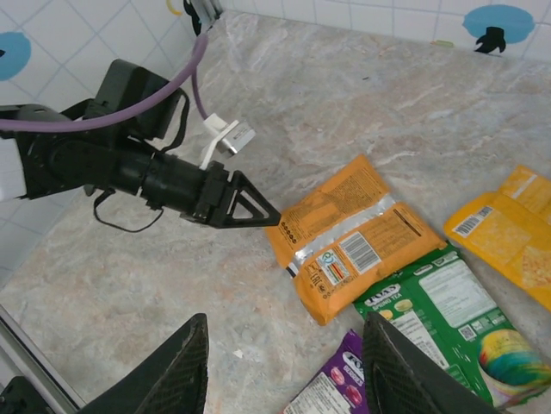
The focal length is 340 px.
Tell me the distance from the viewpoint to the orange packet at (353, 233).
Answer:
Approximately 40.0 centimeters.
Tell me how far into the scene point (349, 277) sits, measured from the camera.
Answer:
Its depth is about 37.9 centimeters.
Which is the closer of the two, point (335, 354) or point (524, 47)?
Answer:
That would be point (335, 354).
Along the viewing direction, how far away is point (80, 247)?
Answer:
Around 55.5 centimeters.
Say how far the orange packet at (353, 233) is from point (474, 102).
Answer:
Just about 26.5 centimeters.
